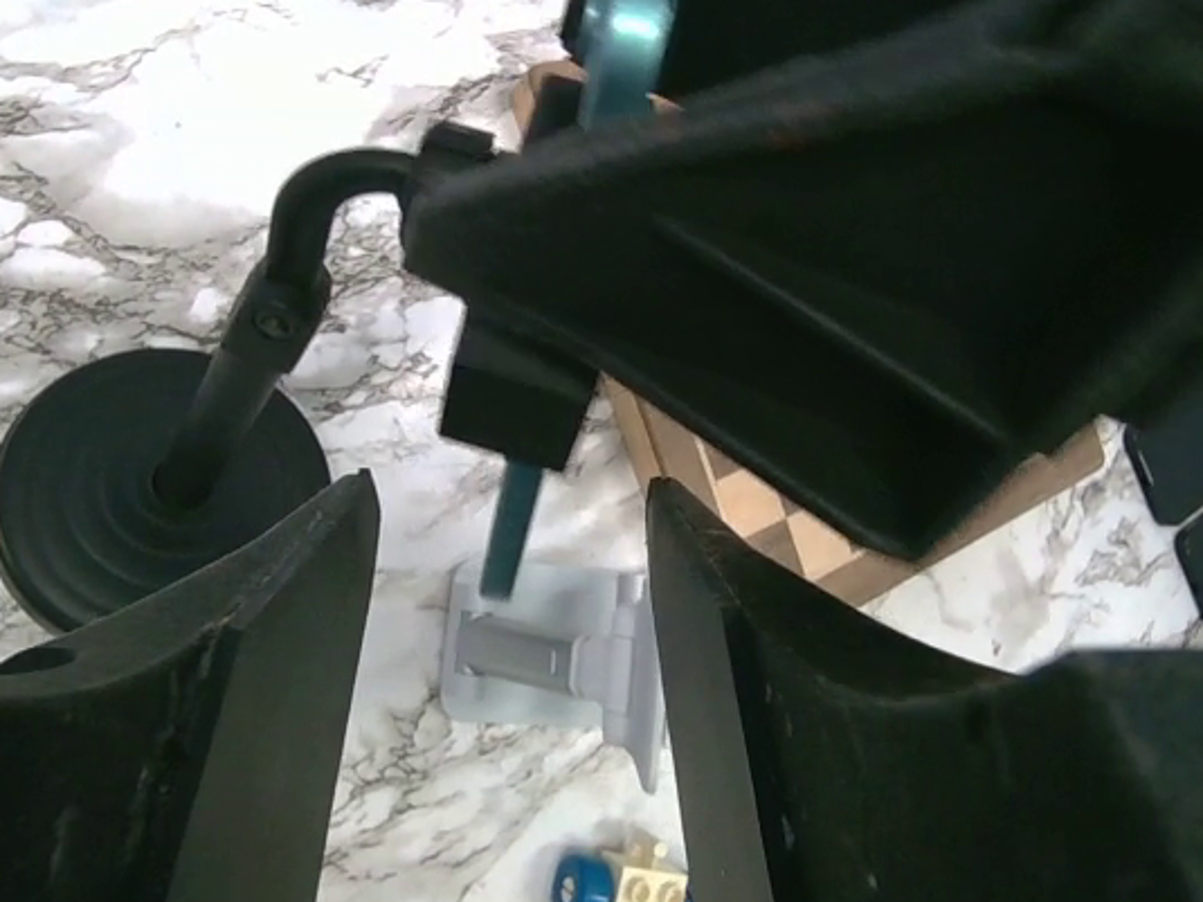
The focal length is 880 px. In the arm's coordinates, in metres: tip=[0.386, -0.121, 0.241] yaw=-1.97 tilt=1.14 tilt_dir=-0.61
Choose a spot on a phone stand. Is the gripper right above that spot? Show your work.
Phone stand: pixel (115, 489)
Spot straight below the gripper: (306, 549)
Offset right in the picture ≈ -0.070 m
Offset up in the picture ≈ 0.018 m
Picture right, in the arm's axes = (cos(yaw), sin(yaw)) = (cos(-1.97), sin(-1.97)) = (-0.389, -0.921)
Picture up, in the arm's axes = (-sin(yaw), cos(yaw)) = (0.921, -0.389)
Move = offset right * picture right + offset up * picture up = -0.070 * (-0.389, -0.921) + 0.018 * (0.921, -0.389) = (0.044, 0.057) m
New position = tip + move = (0.386, -0.121) + (0.044, 0.057) = (0.430, -0.064) m
Length of the move = sqrt(0.044^2 + 0.057^2) = 0.072 m
Lined up (within 0.02 m)? 0.072 >= 0.02, so no
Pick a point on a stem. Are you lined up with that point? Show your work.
Stem: pixel (237, 367)
Spot straight below the gripper: (306, 549)
Offset right in the picture ≈ -0.041 m
Offset up in the picture ≈ 0.037 m
Picture right, in the arm's axes = (cos(yaw), sin(yaw)) = (cos(-1.97), sin(-1.97)) = (-0.389, -0.921)
Picture up, in the arm's axes = (-sin(yaw), cos(yaw)) = (0.921, -0.389)
Move = offset right * picture right + offset up * picture up = -0.041 * (-0.389, -0.921) + 0.037 * (0.921, -0.389) = (0.050, 0.023) m
New position = tip + move = (0.386, -0.121) + (0.050, 0.023) = (0.436, -0.098) m
Length of the move = sqrt(0.050^2 + 0.023^2) = 0.055 m
Lined up (within 0.02 m)? 0.055 >= 0.02, so no
